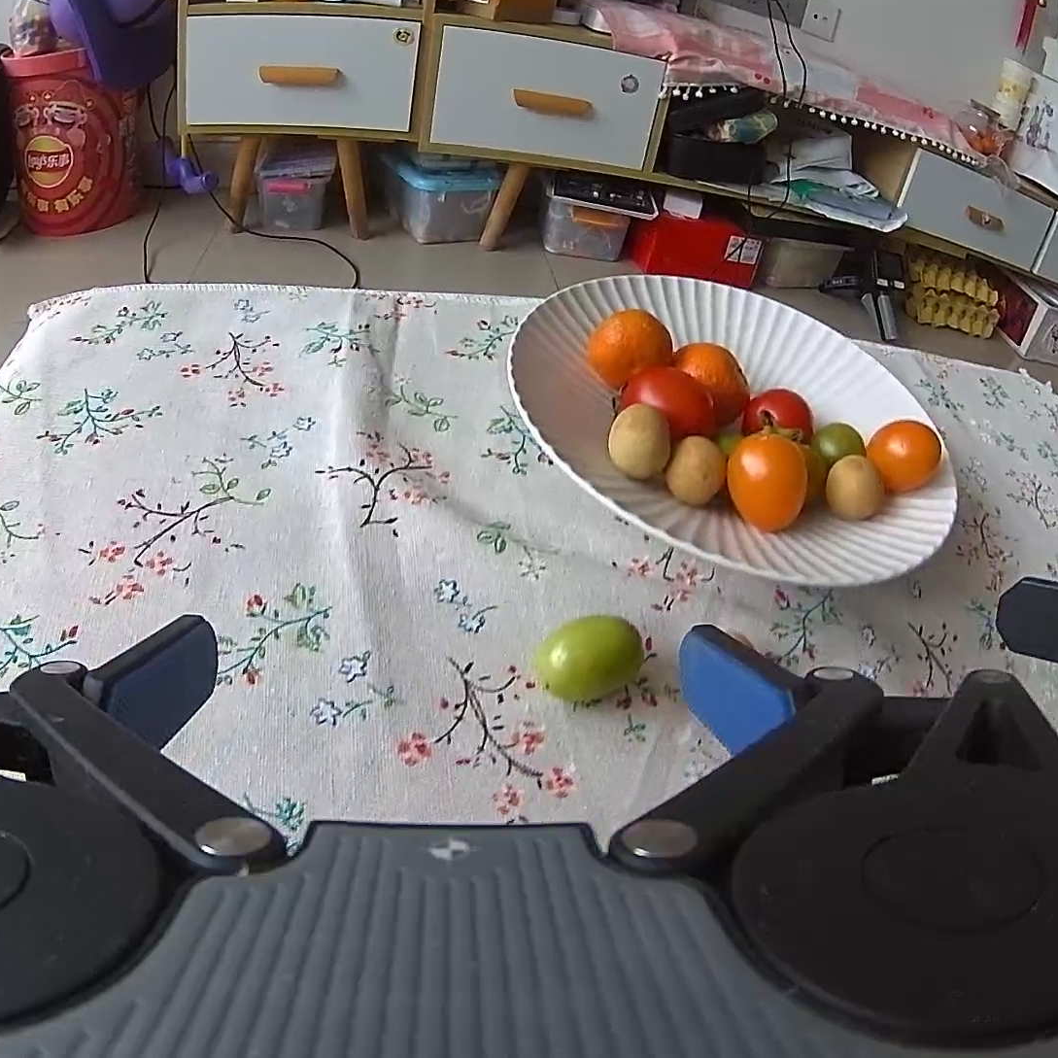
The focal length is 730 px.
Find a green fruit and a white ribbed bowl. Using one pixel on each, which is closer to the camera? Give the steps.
Green fruit: at (586, 658), depth ~ 21.5 cm
White ribbed bowl: at (809, 553), depth ~ 24.4 cm
Depths: 21.5 < 24.4
Closer: green fruit
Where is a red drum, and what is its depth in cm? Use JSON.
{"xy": [68, 154], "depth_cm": 104.4}
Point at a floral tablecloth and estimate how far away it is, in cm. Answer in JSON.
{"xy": [197, 475], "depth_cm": 28.2}
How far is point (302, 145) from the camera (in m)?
1.14
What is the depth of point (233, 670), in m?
0.22
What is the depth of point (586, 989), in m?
0.04
